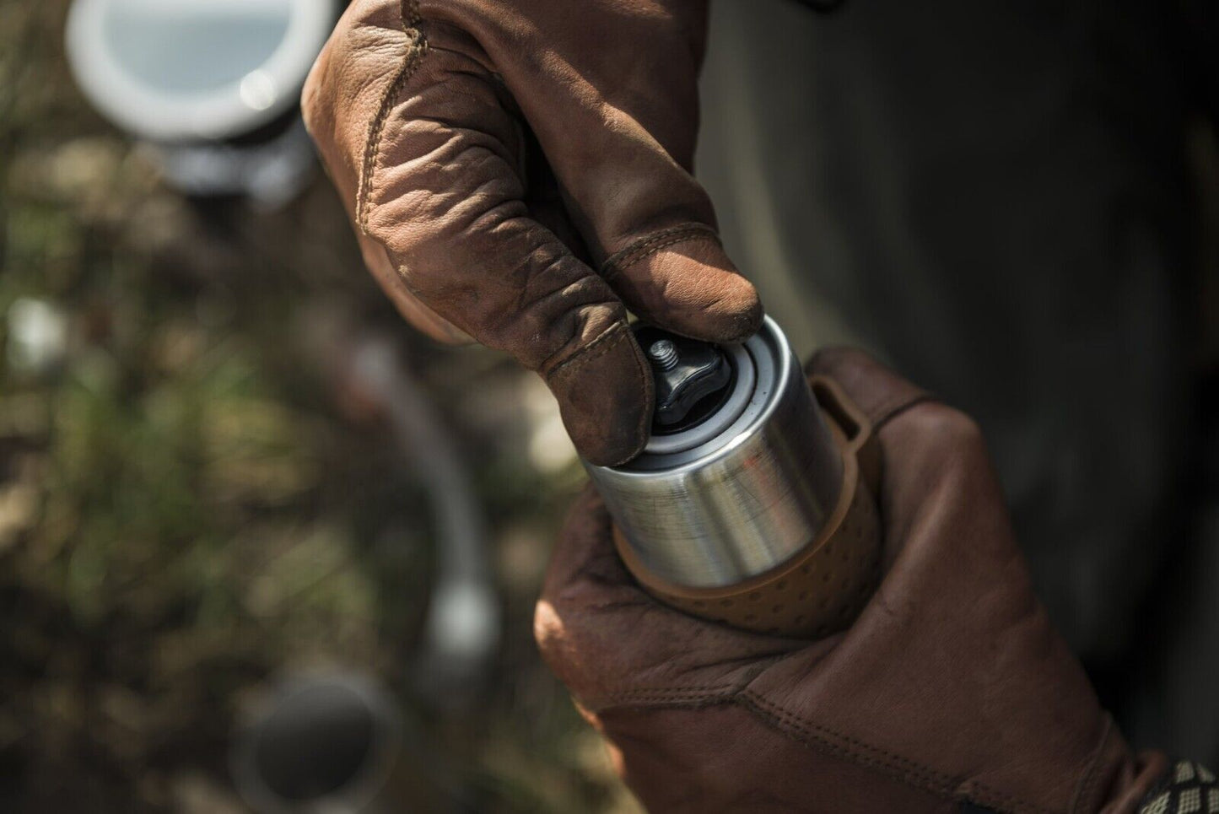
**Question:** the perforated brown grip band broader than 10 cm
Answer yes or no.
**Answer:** no

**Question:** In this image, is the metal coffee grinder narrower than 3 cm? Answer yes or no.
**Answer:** no

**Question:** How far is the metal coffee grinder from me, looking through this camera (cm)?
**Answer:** 33 cm

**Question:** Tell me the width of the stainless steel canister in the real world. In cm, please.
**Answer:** 5 cm

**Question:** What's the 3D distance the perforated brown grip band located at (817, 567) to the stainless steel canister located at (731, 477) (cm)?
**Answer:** 4 cm

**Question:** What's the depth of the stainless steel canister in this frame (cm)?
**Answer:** 33 cm

